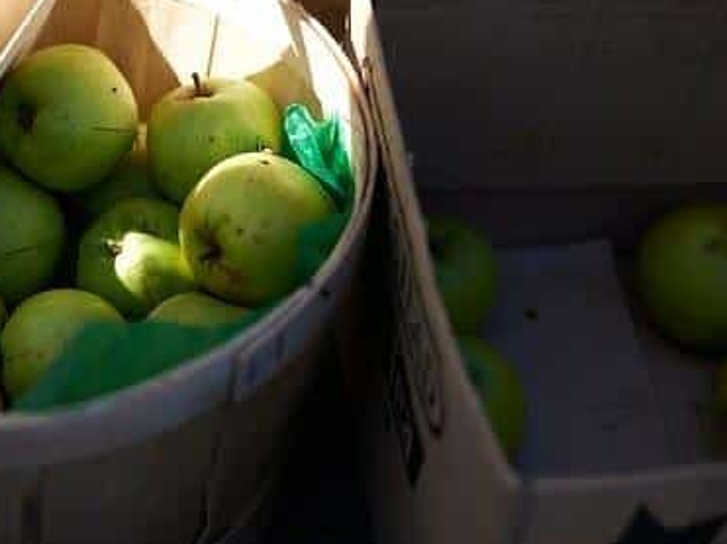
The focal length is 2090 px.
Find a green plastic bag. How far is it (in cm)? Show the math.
Location: (187, 343)
Edges: (18, 409), (347, 159)
Apparent span = sqrt((347 - 18)^2 + (409 - 159)^2) = 413 px
Actual span: about 21.4 cm
Distance from the camera = focal length * actual span / apparent span = 2090 * 21.4 / 413 = 108.3 cm
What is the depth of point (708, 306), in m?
1.34
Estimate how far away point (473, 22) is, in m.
1.30
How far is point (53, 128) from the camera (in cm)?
128.9
